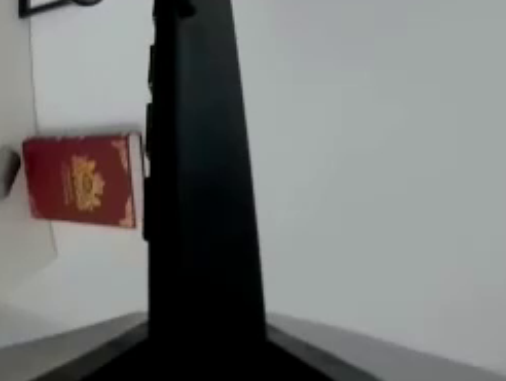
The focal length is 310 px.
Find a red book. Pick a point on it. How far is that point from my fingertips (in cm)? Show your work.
Where the fingertips would meet: at (191, 309), depth ≈ 10.7 cm
Red book: at (83, 184), depth ≈ 56.8 cm
Ahead = object depth − fingertip depth = 56.8 − 10.7 = 46.1 cm
Right of the fingertips ≈ -23.5 cm
Down from the fingertips ≈ -1.2 cm
Straight-line distance = √(ahead² + right² + down²) = √(46.1² + (-23.5)² + (-1.2)²) = 51.8 cm
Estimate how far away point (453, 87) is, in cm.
40.9
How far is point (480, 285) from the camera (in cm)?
44.3
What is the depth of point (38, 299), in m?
0.747
